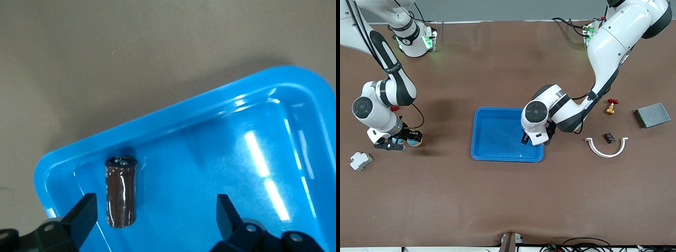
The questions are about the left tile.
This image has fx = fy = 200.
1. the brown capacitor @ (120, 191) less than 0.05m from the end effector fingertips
Yes
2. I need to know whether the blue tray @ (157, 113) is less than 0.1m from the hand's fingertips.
Yes
